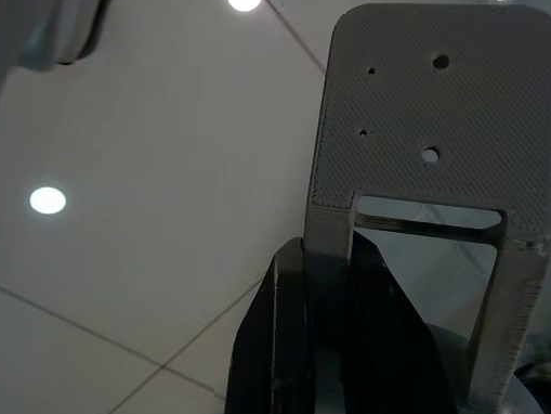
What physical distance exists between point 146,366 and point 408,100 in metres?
0.834

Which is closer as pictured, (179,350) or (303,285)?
(303,285)

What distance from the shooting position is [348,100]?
0.308 ft

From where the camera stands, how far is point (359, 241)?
9.7 cm

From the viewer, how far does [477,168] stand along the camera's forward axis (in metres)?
0.085

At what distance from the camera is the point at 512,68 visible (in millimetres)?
87

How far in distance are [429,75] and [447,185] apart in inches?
0.95

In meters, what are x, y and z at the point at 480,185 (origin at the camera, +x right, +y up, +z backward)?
(0.040, 0.004, -0.084)

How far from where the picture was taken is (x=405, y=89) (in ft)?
0.300

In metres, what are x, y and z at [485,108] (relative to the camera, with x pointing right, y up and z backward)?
(0.042, 0.020, -0.086)

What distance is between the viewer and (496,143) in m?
0.085

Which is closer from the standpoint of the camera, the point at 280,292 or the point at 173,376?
the point at 280,292

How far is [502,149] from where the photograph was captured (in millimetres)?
84

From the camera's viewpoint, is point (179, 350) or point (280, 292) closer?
point (280, 292)

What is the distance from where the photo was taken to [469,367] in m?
0.089

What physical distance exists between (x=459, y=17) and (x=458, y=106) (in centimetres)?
2.0

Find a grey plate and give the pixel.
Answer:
(436, 112)

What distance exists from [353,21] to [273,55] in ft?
1.761
